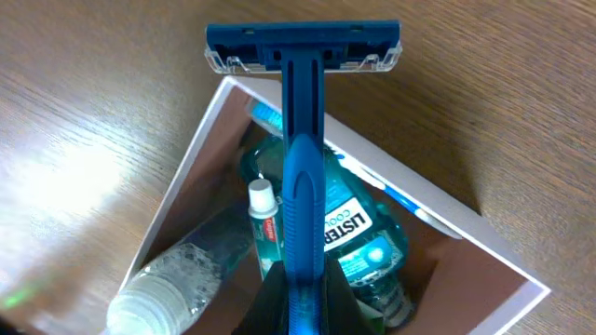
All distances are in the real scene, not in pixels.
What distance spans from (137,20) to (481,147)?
0.973 feet

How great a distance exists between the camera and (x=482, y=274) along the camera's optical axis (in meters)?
0.189

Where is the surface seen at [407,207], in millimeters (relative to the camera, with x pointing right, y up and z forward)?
(83, -30, 222)

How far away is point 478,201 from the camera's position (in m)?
0.228

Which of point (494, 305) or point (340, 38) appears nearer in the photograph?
point (340, 38)

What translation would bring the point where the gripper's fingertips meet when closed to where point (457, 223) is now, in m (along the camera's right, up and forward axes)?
(0.084, 0.005, 0.061)

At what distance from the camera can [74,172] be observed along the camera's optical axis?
12.28 inches

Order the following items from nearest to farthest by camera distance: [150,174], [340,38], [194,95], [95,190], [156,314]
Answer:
[340,38] → [156,314] → [194,95] → [150,174] → [95,190]

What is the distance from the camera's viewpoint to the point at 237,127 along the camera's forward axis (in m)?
0.213

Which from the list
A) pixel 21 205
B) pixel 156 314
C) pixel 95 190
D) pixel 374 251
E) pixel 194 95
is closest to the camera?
pixel 156 314

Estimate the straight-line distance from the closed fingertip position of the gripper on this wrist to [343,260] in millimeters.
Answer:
135

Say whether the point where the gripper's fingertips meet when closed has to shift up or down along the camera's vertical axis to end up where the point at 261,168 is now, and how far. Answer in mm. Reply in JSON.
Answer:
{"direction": "up", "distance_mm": 33}

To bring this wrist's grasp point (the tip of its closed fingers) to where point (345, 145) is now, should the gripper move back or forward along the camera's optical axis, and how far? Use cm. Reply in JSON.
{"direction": "forward", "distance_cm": 7.2}

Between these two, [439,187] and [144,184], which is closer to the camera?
[439,187]

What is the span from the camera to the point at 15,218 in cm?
34.7

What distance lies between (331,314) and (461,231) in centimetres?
11.2

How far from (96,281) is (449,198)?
1.234 ft

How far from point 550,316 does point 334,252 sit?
0.180 metres

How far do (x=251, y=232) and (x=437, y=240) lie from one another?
14.8 centimetres

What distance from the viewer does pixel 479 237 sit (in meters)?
0.156

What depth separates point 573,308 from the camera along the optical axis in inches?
9.07

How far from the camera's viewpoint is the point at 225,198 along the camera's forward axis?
274 mm

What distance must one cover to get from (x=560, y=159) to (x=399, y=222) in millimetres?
119

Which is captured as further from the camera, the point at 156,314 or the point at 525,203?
the point at 525,203

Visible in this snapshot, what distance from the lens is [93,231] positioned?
0.325m

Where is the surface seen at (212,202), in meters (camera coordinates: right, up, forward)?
(-0.074, -0.032, 0.272)

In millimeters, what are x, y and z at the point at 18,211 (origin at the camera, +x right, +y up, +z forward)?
(-318, -52, 344)
